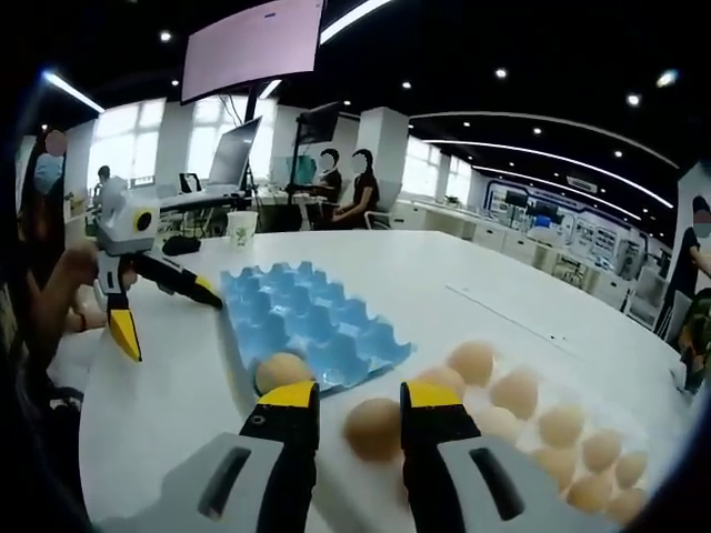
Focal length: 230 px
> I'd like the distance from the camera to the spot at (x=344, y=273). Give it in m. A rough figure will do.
0.44
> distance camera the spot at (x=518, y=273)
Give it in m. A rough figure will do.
0.63
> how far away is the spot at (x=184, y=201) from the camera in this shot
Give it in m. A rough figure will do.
0.49
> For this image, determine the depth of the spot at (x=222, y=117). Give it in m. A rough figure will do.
3.05
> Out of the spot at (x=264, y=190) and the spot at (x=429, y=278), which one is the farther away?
spot at (x=264, y=190)
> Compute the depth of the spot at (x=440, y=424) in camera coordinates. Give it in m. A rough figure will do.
0.07
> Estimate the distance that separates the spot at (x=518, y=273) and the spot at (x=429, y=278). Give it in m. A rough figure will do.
0.39
